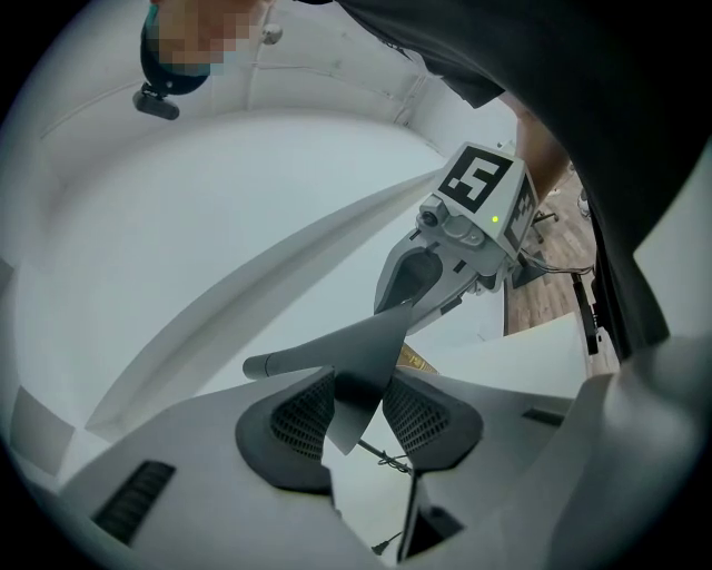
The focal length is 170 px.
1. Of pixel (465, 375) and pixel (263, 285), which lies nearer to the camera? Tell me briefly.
pixel (465, 375)
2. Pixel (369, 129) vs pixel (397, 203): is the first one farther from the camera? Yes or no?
Yes
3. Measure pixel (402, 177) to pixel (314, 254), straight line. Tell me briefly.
Around 97.4cm.
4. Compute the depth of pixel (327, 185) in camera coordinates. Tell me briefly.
It's roughly 75.7cm from the lens.
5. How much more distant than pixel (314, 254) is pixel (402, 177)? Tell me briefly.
By about 40.9cm.
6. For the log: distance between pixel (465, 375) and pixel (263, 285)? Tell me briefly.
About 79.0cm, straight-line.
